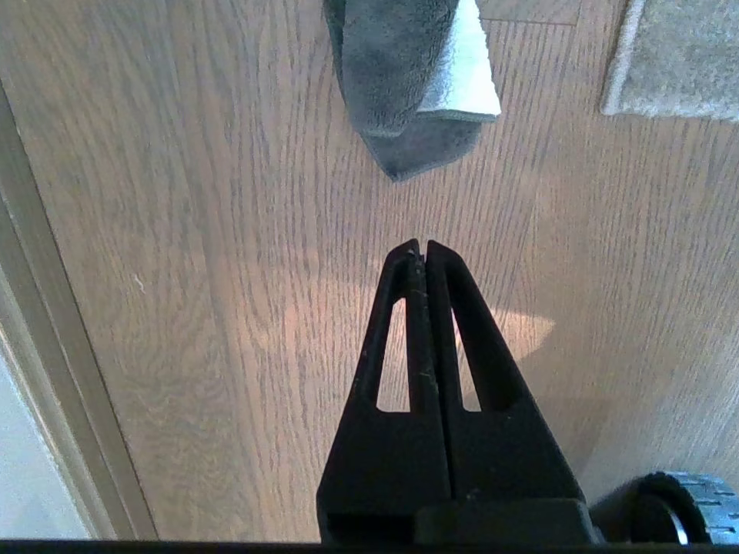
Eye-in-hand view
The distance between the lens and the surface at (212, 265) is 402 mm.
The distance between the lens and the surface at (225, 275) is 407 mm.
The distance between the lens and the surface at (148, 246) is 393 mm.
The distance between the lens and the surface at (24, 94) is 329 mm.
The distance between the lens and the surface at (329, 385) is 474 mm.
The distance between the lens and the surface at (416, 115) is 298 mm.
